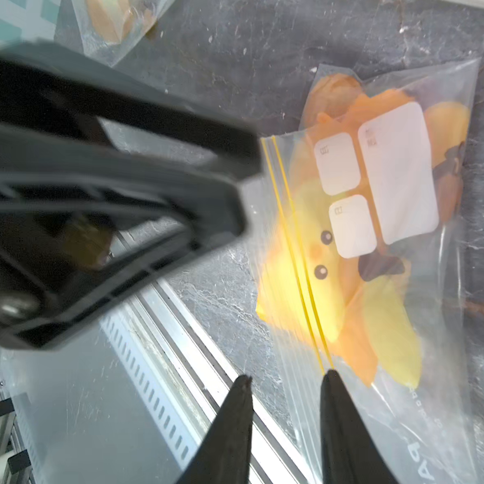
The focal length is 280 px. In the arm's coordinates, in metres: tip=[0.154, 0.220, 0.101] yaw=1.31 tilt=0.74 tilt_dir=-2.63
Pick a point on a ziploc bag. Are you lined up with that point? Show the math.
Ziploc bag: pixel (354, 198)
Where the gripper would land if it went straight down: (362, 332)
Gap right in the image ≈ -0.003 m
Gap up in the image ≈ 0.077 m
Image right, in the arm's axes = (cos(yaw), sin(yaw)) = (cos(1.31), sin(1.31)) = (0.258, 0.966)
Image up, in the arm's axes = (-sin(yaw), cos(yaw)) = (-0.966, 0.258)
Move = gap right × image right + gap up × image up = -0.003 × (0.258, 0.966) + 0.077 × (-0.966, 0.258) = (-0.075, 0.017) m
New position = tip + move = (0.154, 0.220) + (-0.075, 0.017) = (0.079, 0.237) m
Length of the move = √((-0.075)² + 0.017²) = 0.077 m
Lined up (within 0.02 m)? 0.077 ≥ 0.02, so no
